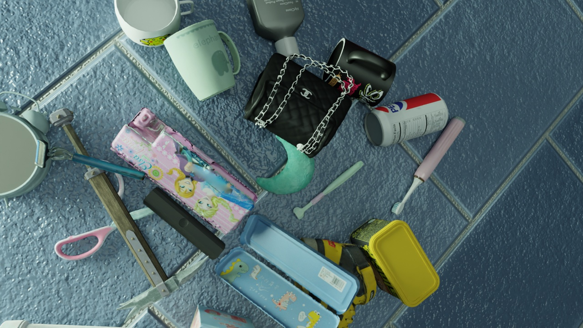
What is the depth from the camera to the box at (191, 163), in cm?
64.0
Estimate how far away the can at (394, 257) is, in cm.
70.1
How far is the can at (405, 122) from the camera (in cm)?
73.7
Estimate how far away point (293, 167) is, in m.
0.69
